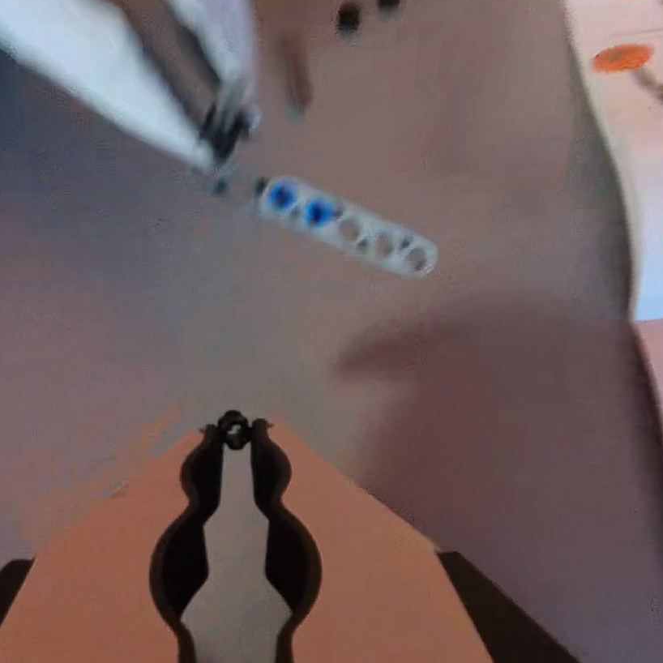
**what's the gap in depth from the spot at pixel column 550, row 211 to the spot at pixel column 274, row 23**
4.9 centimeters behind.

**Tell me how much more distant the spot at pixel column 161, row 318 is than the spot at pixel column 436, row 639.**
Approximately 12.0 centimeters.

**is the spot at pixel column 11, row 430 more distant from the lens than the spot at pixel column 151, row 202
True or false?**
False

**From where this photo was taken, how far away is the spot at pixel column 395, row 207?**
The spot at pixel column 395, row 207 sits about 21.5 centimeters away.

**Work out how far the spot at pixel column 161, row 318 is from the spot at pixel column 11, row 430.**
Looks like 5.5 centimeters.

**how far away is the spot at pixel column 395, row 207 from the spot at pixel column 151, row 202**
It's about 7.7 centimeters.

**How far is the spot at pixel column 436, row 639 to the spot at pixel column 550, row 211?**
approx 15.7 centimeters

